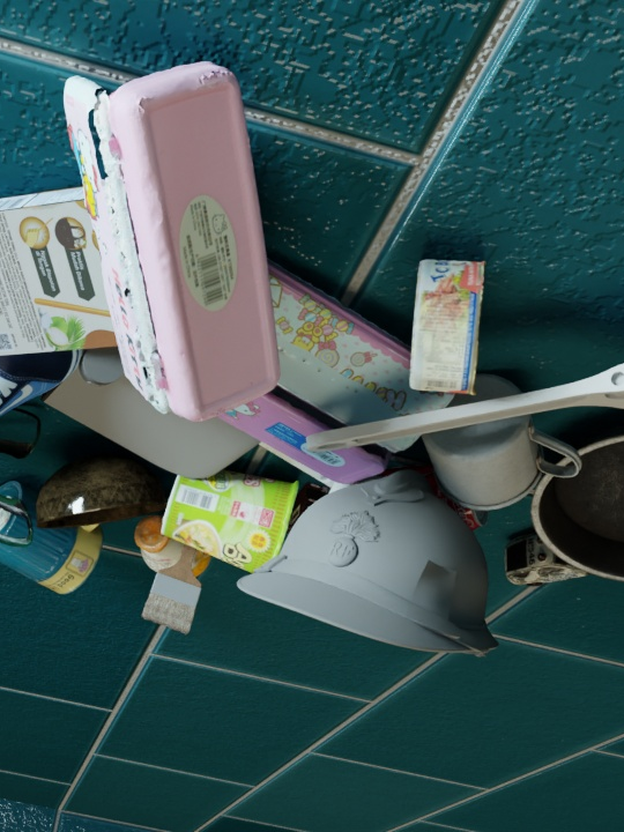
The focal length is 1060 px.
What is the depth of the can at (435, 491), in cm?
91.4
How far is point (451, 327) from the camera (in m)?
0.664
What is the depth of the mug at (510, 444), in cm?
79.3
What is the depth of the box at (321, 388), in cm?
76.5
